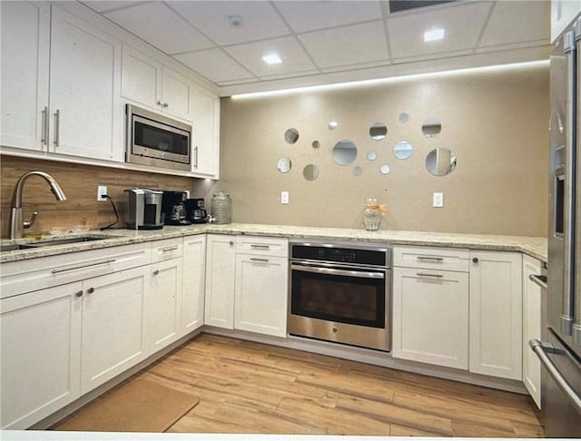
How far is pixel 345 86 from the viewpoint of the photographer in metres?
3.09

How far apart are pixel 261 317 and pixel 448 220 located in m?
1.79

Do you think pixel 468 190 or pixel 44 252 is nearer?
pixel 44 252

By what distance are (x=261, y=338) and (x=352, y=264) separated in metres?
1.03

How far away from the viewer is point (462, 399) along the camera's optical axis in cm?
203

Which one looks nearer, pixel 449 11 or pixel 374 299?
pixel 449 11

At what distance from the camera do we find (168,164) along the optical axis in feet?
9.20

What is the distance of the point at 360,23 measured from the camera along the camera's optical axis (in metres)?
2.12

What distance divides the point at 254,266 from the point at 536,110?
2.55 metres

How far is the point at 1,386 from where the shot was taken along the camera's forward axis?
4.72 feet

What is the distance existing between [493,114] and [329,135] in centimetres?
137

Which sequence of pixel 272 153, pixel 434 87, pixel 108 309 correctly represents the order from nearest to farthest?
pixel 108 309 < pixel 434 87 < pixel 272 153

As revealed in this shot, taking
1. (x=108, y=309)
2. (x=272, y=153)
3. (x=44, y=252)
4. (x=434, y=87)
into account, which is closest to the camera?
(x=44, y=252)

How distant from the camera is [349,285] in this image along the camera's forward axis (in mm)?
2467

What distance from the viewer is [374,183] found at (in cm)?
302

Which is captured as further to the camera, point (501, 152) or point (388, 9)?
point (501, 152)

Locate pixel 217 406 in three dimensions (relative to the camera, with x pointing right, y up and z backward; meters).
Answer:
(-0.43, -1.08, -1.91)

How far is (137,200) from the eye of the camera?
8.36ft

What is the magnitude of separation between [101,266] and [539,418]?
2.62 meters

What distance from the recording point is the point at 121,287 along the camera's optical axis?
79.7 inches

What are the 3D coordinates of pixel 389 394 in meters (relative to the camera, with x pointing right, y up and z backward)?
(0.63, -1.10, -2.07)

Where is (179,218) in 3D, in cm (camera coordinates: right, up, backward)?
(-104, 2, -306)

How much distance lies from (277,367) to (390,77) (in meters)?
2.59
